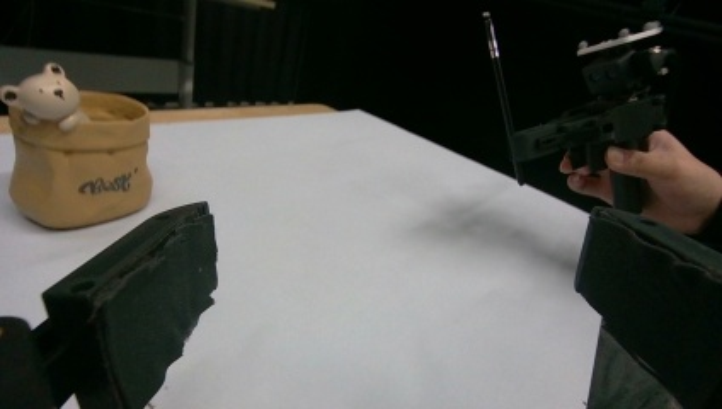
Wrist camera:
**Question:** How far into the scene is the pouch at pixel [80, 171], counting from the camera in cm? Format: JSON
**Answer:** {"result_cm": 23.7}

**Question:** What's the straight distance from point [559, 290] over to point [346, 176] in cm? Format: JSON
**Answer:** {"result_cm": 26.2}

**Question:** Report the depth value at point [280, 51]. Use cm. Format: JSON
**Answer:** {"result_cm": 252.1}

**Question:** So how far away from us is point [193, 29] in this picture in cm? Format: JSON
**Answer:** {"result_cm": 159.8}

